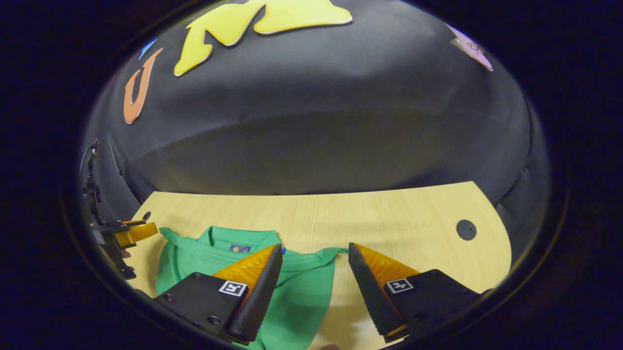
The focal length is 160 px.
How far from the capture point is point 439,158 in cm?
23.9

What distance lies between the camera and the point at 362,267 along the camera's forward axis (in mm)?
92

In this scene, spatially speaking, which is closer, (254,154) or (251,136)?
(251,136)

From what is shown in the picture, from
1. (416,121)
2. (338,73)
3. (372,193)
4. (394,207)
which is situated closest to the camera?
(338,73)

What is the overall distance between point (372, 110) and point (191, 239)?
427 millimetres

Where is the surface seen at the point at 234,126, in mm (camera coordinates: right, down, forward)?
(-132, -95, 238)

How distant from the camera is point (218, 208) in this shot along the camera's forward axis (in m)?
0.318

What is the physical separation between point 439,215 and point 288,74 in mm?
365

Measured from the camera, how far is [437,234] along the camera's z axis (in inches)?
7.05

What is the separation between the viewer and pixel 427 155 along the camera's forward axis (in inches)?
9.48

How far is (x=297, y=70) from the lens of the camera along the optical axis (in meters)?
0.173

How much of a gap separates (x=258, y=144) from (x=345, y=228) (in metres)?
0.218

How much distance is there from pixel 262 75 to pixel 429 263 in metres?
0.393

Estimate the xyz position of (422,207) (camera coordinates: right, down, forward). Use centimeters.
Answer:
(21.2, 6.8, 24.0)

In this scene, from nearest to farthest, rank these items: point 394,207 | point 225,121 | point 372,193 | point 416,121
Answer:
point 416,121 < point 225,121 < point 394,207 < point 372,193

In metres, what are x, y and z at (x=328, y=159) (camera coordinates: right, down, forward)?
(0.030, -0.031, 0.270)

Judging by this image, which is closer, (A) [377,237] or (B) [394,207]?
(A) [377,237]

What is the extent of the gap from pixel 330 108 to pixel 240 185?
0.861 ft

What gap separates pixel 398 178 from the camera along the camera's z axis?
288 millimetres

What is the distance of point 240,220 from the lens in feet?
0.917

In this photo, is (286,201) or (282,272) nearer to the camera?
(282,272)

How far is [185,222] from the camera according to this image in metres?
0.276

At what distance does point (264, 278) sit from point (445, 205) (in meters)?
0.336
